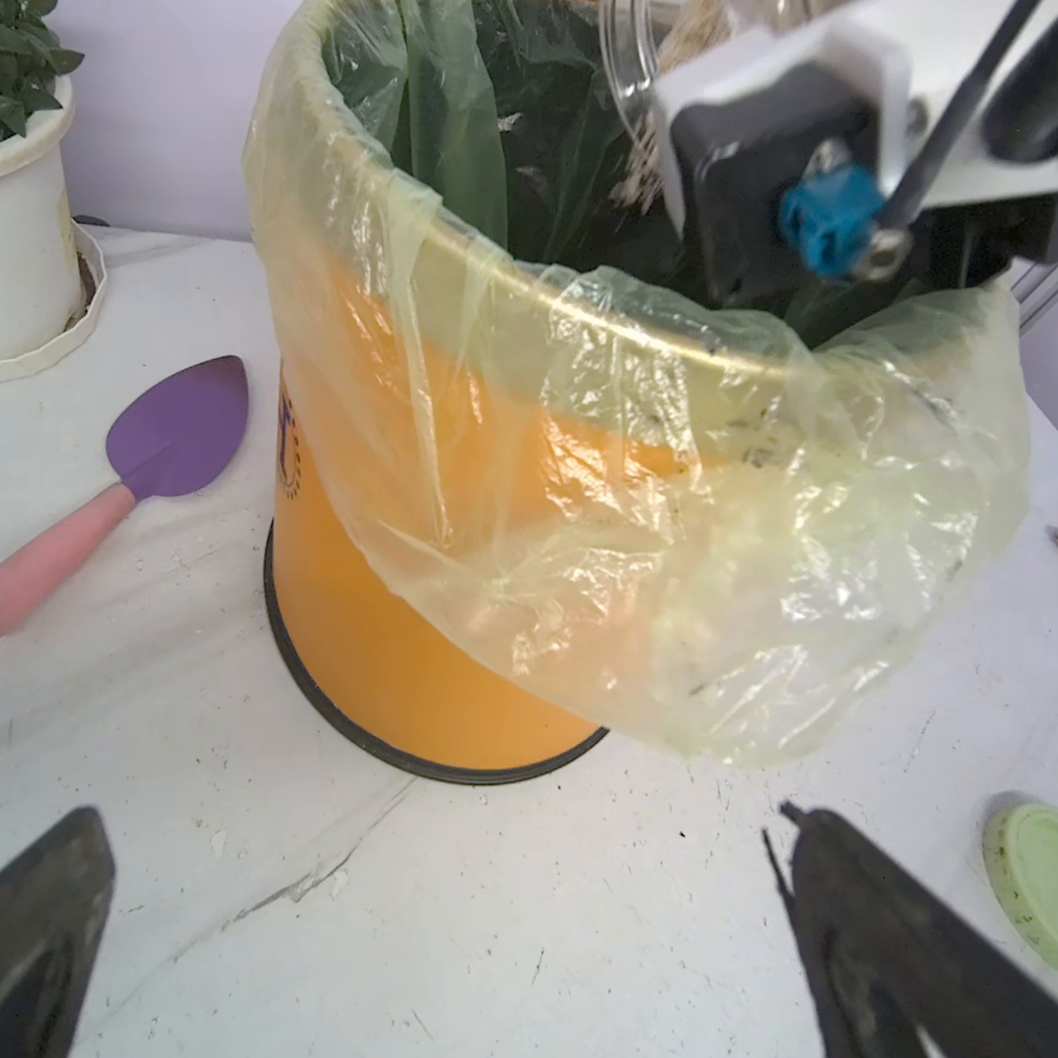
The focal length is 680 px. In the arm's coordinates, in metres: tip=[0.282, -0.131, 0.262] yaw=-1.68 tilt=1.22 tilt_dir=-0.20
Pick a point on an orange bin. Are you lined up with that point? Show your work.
Orange bin: pixel (399, 671)
Where the gripper would land if it went straight down: (321, 1028)
Gap right in the picture ≈ 0.011 m
Gap up in the picture ≈ 0.103 m
Picture right, in the arm's axes = (cos(yaw), sin(yaw)) = (cos(-1.68), sin(-1.68)) = (-0.109, -0.994)
Picture up, in the arm's axes = (-sin(yaw), cos(yaw)) = (0.994, -0.109)
Move = gap right × picture right + gap up × picture up = 0.011 × (-0.109, -0.994) + 0.103 × (0.994, -0.109) = (0.101, -0.022) m
Goal = tip + move = (0.282, -0.131) + (0.101, -0.022) = (0.383, -0.153) m
Length of the move = √(0.101² + (-0.022)²) = 0.103 m
Lined up (within 0.02 m)? 0.103 ≥ 0.02, so no
